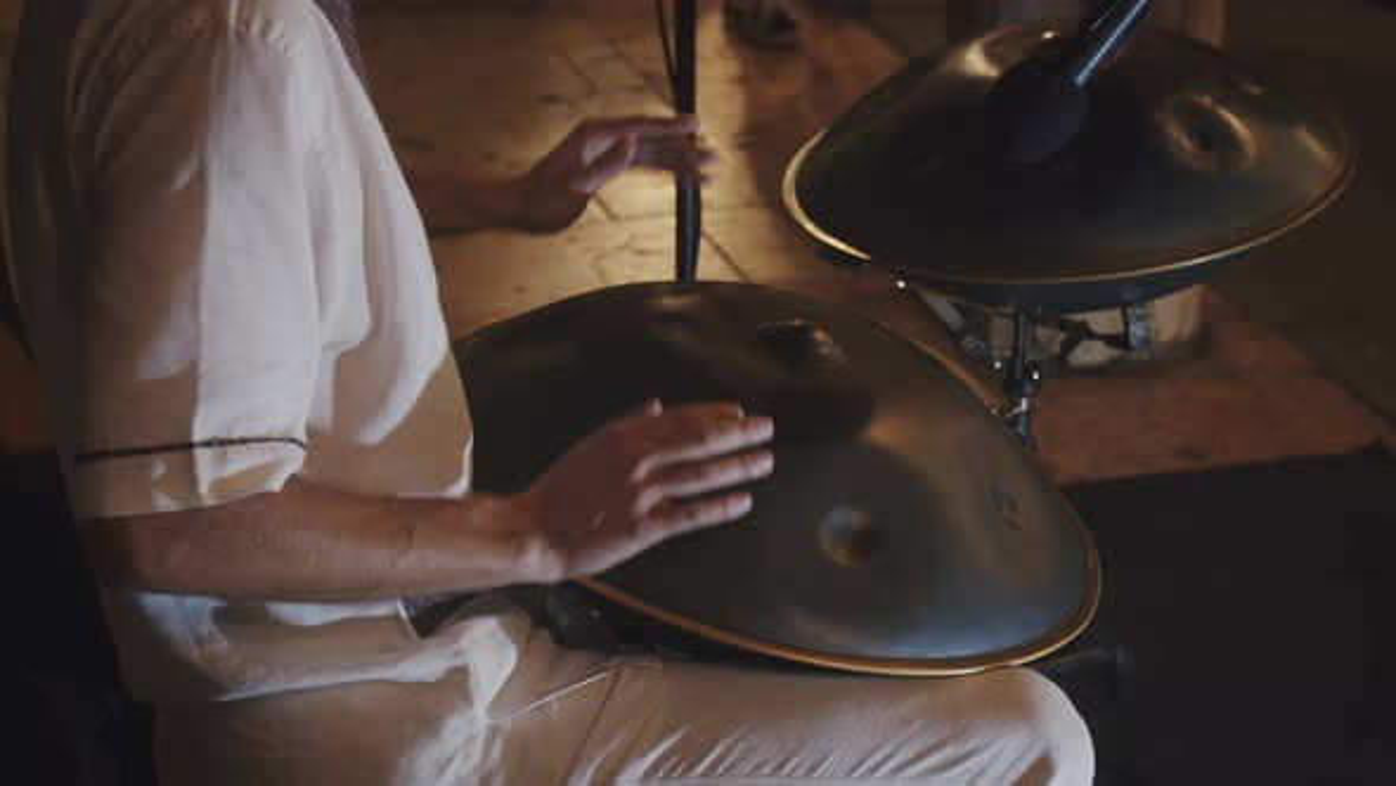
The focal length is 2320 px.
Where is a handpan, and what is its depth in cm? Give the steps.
Pixel: (838, 495)
Edges: (483, 330), (1089, 614)
Apparent size = √((1089 − 483)² + (614 − 330)²) = 669 px
Physical size ≈ 47.0 cm
Distance from the camera = focal length × physical size / apparent size = 2320 × 47.0 / 669 = 163.0 cm
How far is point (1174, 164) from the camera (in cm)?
169.8
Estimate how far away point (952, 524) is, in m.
1.61
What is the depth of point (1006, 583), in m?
1.62
